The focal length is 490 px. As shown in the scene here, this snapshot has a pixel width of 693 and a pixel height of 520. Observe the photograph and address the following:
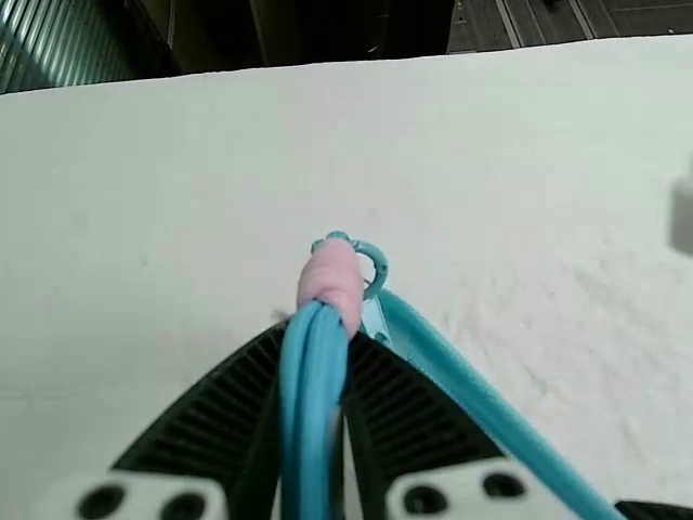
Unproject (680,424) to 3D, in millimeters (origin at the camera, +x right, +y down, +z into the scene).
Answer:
(223, 111, 327)

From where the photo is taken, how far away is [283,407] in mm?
104

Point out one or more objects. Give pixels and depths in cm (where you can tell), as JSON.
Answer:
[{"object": "doubled blue strap", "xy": [309, 389], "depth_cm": 10.5}, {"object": "pink band", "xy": [330, 273]}]

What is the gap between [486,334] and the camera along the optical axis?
1.214ft

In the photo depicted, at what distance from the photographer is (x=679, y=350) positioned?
1.157 ft

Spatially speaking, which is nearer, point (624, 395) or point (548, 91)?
point (624, 395)

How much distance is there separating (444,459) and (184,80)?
555 mm

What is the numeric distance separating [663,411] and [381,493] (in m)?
0.34

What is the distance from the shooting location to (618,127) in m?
0.47

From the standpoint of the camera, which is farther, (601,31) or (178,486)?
(601,31)

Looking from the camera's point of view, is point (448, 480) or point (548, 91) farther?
point (548, 91)

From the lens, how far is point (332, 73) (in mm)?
535

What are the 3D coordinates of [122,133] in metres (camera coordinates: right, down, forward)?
(-0.233, -0.129, 0.511)

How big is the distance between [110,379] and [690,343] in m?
0.43

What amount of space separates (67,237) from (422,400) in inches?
17.50

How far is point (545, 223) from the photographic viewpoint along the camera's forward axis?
1.370 ft

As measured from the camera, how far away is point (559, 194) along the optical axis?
0.43 meters

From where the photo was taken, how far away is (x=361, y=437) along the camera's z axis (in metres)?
0.09
